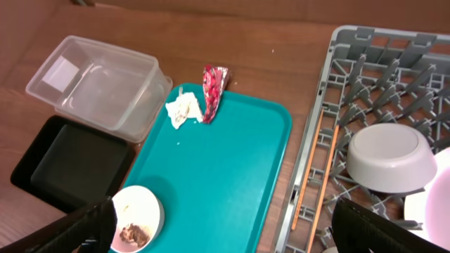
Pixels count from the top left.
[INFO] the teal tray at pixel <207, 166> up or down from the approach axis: down
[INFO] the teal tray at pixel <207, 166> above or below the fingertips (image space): above
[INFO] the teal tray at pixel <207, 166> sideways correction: left by 4 cm
